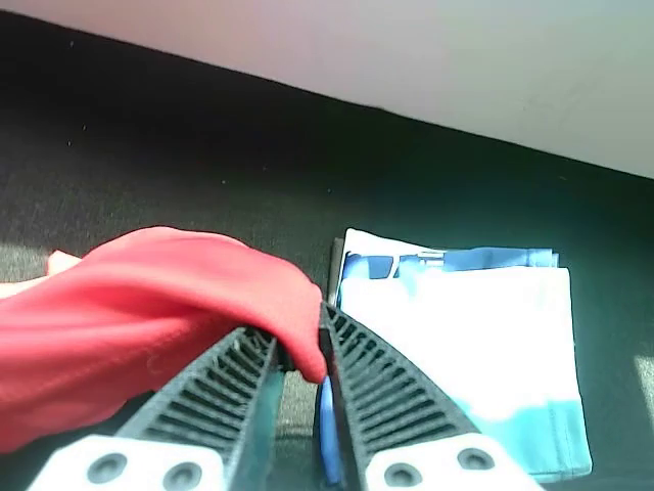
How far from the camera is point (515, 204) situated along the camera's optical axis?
1.497 ft

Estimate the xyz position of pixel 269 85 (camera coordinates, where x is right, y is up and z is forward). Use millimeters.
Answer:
(-52, 148, 455)

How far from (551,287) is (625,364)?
0.16 m

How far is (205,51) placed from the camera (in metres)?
0.42

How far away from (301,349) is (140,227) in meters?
0.29

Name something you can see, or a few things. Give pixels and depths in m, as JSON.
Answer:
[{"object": "folded blue-and-white shirt", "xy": [461, 349], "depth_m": 0.313}]

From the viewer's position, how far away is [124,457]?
0.08 metres

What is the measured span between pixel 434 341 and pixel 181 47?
0.33m

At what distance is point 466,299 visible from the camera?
1.067 feet

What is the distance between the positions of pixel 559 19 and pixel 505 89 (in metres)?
0.08

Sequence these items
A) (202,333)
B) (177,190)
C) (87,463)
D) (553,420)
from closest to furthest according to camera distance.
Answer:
(87,463), (202,333), (553,420), (177,190)

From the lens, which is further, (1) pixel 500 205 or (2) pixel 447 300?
(1) pixel 500 205

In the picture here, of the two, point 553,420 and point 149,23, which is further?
point 149,23

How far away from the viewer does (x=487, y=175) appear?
46.4 cm

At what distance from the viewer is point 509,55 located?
1.188 feet

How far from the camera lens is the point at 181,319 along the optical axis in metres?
0.13

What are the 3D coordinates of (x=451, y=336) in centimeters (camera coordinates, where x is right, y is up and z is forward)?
(8.7, -6.7, 31.6)

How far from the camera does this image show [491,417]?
11.75 inches
